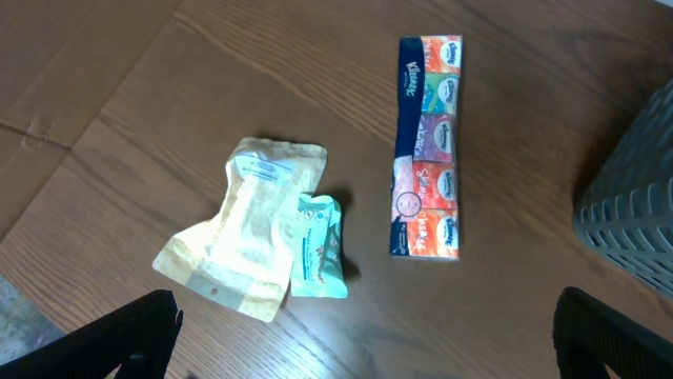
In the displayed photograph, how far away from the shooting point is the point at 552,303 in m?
0.40

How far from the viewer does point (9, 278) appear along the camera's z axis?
0.49m

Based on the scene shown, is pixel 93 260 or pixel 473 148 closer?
pixel 473 148

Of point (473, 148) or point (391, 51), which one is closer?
point (473, 148)

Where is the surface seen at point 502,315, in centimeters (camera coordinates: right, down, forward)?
(19.3, 14.8, 40.1)

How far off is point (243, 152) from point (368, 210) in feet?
0.56

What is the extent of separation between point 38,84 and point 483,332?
0.75m

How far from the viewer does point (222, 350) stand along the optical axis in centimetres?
43.3

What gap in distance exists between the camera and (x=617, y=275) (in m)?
0.39

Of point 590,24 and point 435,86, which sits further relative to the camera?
point 590,24

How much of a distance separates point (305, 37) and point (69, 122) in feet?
1.26

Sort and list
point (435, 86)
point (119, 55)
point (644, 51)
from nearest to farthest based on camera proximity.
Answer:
point (435, 86) → point (644, 51) → point (119, 55)

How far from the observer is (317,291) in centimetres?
39.5

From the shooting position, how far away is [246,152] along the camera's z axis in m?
0.41

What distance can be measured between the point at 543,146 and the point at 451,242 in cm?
18.8

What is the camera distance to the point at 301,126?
474mm

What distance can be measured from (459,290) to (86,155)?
559 millimetres

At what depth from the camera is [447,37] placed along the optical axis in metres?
0.41

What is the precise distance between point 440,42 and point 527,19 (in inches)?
6.12

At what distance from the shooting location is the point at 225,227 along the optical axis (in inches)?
16.13

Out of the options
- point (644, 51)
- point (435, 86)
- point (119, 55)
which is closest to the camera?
point (435, 86)

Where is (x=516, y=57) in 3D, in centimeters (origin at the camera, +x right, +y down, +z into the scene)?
(23.9, -17.8, 45.6)

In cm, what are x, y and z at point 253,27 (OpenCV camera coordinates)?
(-12.8, -24.4, 51.2)
